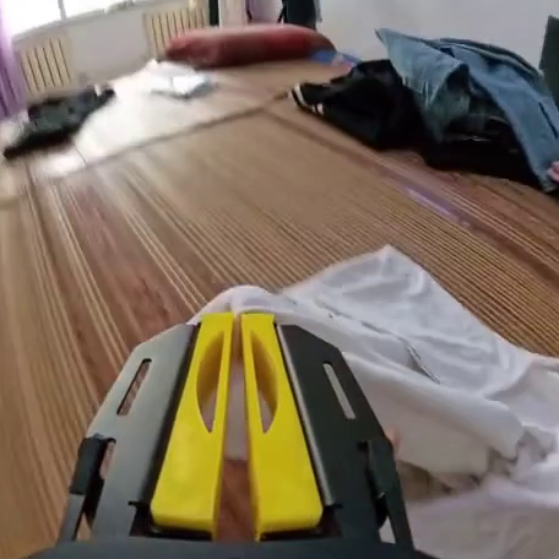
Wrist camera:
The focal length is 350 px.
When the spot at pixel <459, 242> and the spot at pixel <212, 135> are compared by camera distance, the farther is the spot at pixel <212, 135>.
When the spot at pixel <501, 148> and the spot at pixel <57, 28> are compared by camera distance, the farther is the spot at pixel <57, 28>.
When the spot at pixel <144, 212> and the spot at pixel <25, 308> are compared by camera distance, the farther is the spot at pixel <144, 212>.
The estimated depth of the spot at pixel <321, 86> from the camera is 40 inches.
